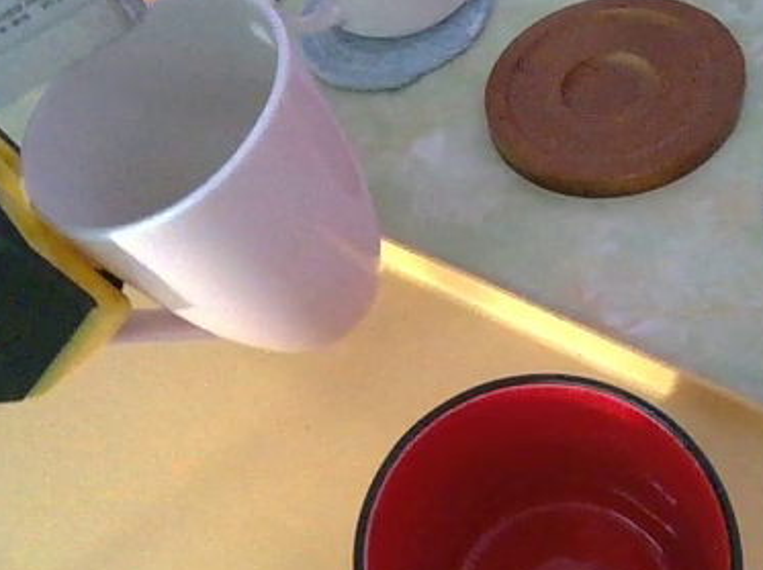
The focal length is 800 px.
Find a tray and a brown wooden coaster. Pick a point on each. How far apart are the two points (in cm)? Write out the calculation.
Tray: at (144, 521), depth ≈ 31.1 cm
Brown wooden coaster: at (616, 92), depth ≈ 34.5 cm
Gap in the image plane ≈ 26.4 cm
Depth gap = 34.5 - 31.1 = 3.4 cm
Distance = √(gap in the image plane² + depth gap²) = √(26.4² + 3.4²) = 26.6 cm
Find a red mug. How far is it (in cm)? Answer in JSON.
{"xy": [549, 548], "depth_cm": 25.9}
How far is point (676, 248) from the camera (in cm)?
31.0
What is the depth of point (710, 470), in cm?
18.1
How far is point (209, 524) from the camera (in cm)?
30.3
